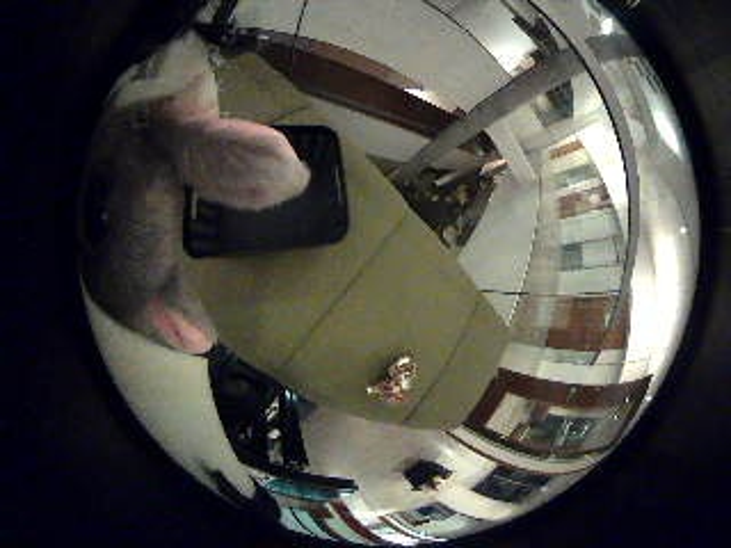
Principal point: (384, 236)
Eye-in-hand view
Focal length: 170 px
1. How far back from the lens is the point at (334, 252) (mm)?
487 millimeters
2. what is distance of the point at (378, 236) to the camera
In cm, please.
56.4 centimeters
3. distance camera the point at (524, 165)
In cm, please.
361.8 centimeters
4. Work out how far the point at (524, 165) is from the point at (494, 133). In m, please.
1.171 meters
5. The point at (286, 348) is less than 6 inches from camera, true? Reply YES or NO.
NO
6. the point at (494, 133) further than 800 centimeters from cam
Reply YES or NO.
NO
